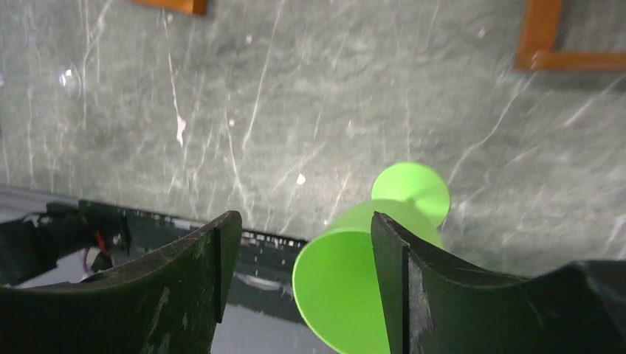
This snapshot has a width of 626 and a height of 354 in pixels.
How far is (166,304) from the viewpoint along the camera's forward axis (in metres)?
0.075

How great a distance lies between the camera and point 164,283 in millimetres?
74

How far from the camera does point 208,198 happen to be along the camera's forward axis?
1.375 feet

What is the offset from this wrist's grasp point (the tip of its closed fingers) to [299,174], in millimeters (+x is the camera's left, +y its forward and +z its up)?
(16, 206, 20)

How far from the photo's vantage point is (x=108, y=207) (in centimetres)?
50.6

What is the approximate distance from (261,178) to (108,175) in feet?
0.920

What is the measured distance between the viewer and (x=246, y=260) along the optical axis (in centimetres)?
41.9

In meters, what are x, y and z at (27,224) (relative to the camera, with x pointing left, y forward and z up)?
(0.409, 0.445, -0.069)

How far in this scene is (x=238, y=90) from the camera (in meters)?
0.358

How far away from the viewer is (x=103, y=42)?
16.57 inches

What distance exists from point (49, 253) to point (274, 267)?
34.0cm

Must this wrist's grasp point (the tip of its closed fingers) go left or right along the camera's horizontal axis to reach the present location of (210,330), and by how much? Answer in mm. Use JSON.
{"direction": "left", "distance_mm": 30}

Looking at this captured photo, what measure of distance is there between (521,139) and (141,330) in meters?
0.292

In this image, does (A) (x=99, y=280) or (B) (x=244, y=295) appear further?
(B) (x=244, y=295)

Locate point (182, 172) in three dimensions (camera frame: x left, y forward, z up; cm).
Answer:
(18.1, 42.5, 0.3)

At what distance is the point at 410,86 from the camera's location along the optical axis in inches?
11.28

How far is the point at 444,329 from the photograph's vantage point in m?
0.064

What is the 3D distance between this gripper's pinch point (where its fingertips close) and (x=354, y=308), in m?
0.086

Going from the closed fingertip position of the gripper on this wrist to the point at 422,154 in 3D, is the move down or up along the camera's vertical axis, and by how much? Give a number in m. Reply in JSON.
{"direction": "up", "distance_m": 0.038}

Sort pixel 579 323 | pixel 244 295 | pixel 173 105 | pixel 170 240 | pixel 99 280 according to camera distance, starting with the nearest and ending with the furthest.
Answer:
pixel 579 323
pixel 99 280
pixel 173 105
pixel 244 295
pixel 170 240

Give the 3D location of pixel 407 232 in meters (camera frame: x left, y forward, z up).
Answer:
(-0.029, 0.105, -0.019)

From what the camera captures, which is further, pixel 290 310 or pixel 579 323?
pixel 290 310

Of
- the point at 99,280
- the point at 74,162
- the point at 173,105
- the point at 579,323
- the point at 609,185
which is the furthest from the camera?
the point at 74,162

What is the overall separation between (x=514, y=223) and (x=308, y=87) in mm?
231

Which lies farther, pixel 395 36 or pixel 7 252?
pixel 7 252

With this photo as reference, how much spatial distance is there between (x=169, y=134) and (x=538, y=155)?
40.9 centimetres

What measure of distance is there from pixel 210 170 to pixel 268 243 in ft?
0.385
